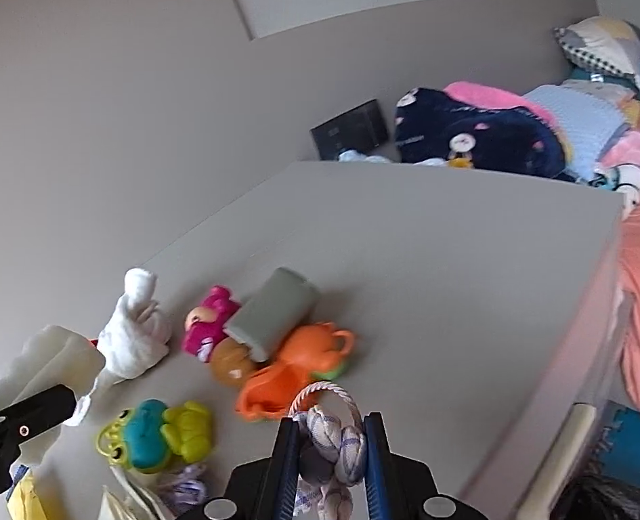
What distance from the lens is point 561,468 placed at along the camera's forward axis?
0.408 metres

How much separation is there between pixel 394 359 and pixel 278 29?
568mm

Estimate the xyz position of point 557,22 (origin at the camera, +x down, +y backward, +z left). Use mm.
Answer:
(-1043, -1331, -960)

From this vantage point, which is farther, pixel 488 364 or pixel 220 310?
pixel 220 310

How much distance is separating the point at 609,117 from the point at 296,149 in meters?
0.796

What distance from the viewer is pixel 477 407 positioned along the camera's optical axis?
198 mm

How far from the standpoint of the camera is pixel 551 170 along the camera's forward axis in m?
0.542

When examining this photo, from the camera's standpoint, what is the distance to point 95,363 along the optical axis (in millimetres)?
189

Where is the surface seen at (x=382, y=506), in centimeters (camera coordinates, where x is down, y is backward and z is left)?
(5.0, -7.4, -1.3)

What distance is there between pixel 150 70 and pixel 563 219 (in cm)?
51.0

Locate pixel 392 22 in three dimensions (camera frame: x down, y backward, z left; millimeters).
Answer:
(-494, -747, -141)

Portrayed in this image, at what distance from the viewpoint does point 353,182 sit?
1.671 feet

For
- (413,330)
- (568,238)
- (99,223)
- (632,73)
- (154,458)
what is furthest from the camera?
(632,73)

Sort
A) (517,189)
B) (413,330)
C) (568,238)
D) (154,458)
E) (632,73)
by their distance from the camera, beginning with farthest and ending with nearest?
(632,73) → (517,189) → (568,238) → (413,330) → (154,458)

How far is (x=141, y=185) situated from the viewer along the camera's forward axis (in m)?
0.513

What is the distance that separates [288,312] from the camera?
0.804 ft

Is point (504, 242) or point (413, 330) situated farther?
point (504, 242)

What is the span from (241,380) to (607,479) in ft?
2.164

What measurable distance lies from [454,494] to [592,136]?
2.903 feet

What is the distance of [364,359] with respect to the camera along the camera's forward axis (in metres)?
0.256

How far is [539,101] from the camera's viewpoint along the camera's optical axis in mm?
876

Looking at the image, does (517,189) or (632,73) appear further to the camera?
(632,73)

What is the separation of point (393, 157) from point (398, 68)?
194 mm
